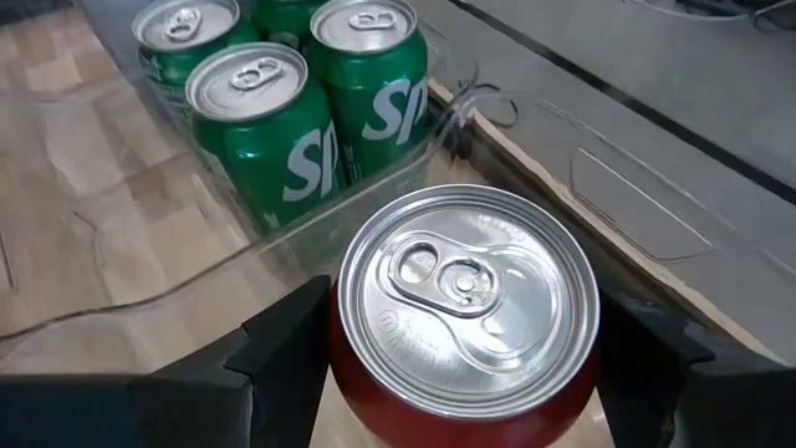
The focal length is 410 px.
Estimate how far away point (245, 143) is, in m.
0.174
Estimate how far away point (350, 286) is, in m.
0.088
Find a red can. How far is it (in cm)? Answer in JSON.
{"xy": [465, 306], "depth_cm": 8.4}
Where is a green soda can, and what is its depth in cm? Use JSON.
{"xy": [183, 29], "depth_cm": 20.8}
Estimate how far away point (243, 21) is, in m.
0.215
